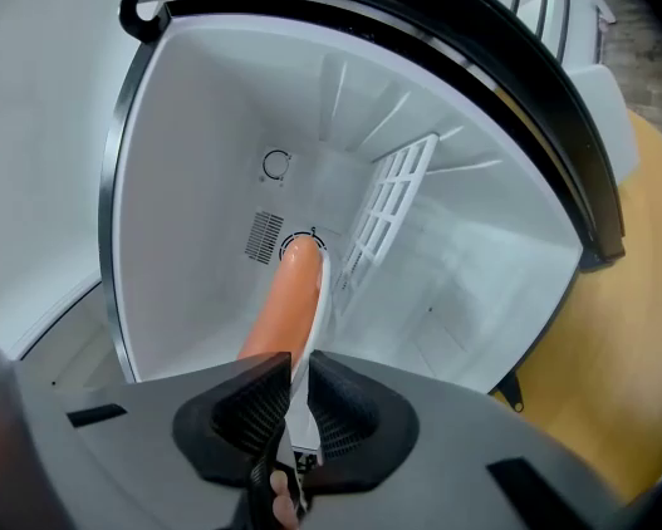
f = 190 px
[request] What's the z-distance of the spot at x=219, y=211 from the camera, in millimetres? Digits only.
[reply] 226
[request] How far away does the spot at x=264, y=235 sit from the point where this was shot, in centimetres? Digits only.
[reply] 30.2
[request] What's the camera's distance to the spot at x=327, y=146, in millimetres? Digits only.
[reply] 250
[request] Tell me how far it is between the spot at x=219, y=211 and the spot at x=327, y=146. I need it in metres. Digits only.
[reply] 0.182
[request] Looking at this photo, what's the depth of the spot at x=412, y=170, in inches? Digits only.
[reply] 5.5
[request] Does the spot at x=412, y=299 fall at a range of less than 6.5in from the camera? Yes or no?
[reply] No
